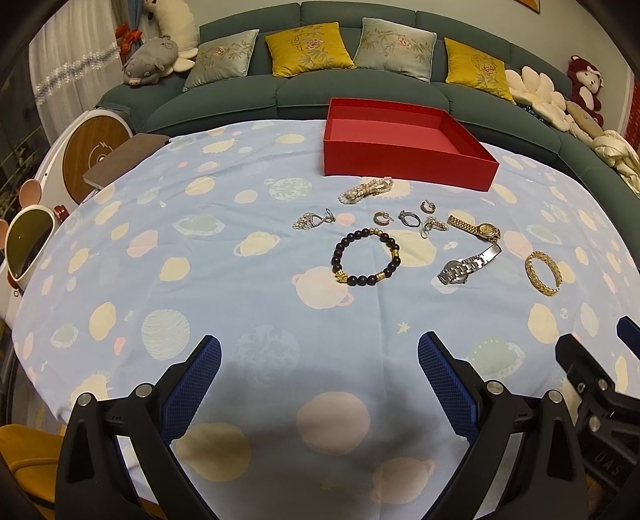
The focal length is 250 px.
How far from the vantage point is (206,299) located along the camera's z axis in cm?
19.5

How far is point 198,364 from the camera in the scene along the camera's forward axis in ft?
0.288

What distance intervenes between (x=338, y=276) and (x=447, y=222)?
0.472 feet

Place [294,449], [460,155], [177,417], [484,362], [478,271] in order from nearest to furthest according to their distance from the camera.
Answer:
[177,417]
[294,449]
[484,362]
[478,271]
[460,155]

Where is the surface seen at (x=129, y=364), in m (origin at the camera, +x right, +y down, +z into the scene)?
(-0.163, 0.081, 0.152)

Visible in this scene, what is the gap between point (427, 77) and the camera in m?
0.908

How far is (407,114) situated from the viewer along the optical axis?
0.410m

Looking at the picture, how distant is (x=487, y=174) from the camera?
0.263 meters

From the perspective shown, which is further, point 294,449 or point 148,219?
point 148,219

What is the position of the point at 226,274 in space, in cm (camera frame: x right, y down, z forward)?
(-8.5, 0.5, 21.1)

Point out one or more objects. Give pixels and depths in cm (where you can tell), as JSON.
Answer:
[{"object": "gold bangle", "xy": [543, 273]}, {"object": "silver watch", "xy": [468, 265], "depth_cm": 20.1}, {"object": "empty red box", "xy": [404, 156], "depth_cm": 26.6}, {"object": "pearl bracelet", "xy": [366, 190]}, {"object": "gold watch", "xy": [475, 229], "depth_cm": 23.6}, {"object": "dark bead bracelet", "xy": [366, 262]}]

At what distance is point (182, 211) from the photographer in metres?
0.274

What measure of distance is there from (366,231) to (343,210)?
1.67 inches

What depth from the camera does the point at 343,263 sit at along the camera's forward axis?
0.706 ft

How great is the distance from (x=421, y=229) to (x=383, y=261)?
6.4 cm

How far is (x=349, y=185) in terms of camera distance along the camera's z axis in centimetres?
28.7

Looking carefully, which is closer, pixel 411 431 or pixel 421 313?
pixel 411 431

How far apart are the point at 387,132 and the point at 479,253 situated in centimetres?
29.9
